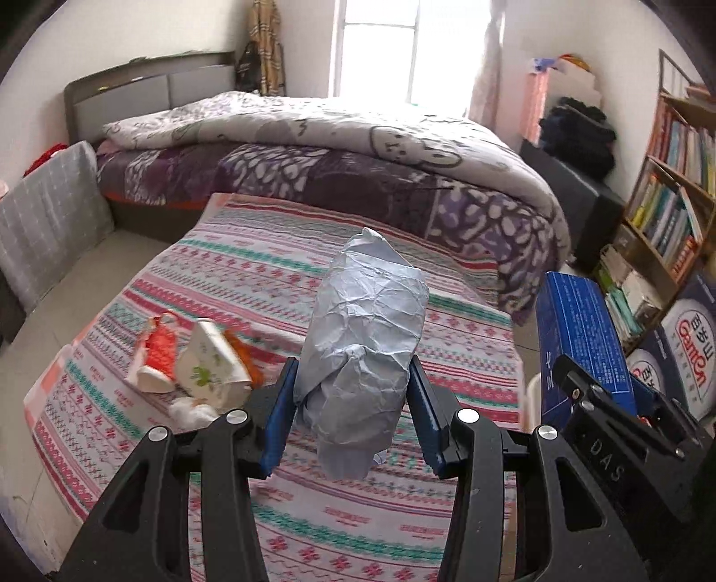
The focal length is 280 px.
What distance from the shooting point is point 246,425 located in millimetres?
69

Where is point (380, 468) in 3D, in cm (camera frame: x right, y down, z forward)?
(2.6, 16.1, 22.3)

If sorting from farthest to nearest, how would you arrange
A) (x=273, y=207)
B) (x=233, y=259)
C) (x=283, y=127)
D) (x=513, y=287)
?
(x=283, y=127) > (x=273, y=207) > (x=513, y=287) > (x=233, y=259)

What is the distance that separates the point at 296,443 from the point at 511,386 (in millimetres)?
256

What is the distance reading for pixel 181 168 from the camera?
630 mm

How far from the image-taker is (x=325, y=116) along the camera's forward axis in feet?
1.995

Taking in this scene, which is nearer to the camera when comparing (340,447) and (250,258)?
(340,447)

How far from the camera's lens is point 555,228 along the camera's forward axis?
19.21 inches

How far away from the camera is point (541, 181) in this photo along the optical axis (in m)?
0.512

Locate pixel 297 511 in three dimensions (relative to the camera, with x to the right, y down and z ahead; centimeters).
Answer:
(-4.9, 19.0, 18.7)

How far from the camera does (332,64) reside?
187.9 centimetres

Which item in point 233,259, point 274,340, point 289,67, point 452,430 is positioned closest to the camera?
point 452,430

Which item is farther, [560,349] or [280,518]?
[280,518]

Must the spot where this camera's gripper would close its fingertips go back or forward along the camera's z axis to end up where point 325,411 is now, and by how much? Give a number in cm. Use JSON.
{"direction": "back", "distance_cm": 4.1}

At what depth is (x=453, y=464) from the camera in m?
0.061

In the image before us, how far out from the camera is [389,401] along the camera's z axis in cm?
9.1

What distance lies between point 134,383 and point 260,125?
27.00 inches

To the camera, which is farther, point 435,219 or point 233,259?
point 435,219

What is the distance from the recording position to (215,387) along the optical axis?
244mm

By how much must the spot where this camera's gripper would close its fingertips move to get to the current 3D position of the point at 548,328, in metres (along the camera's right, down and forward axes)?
(0.140, -0.012, 0.030)

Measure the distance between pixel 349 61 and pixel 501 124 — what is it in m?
1.488

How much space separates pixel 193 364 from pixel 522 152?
253.0cm

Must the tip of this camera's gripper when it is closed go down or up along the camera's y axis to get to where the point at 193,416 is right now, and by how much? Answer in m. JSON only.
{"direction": "down", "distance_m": 0.073}

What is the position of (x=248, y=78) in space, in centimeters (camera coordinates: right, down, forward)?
(-89.2, -186.9, 168.1)

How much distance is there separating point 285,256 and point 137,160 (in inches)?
35.31

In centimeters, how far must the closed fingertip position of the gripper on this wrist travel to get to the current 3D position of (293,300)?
24.9

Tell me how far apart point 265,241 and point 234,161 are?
1.054ft
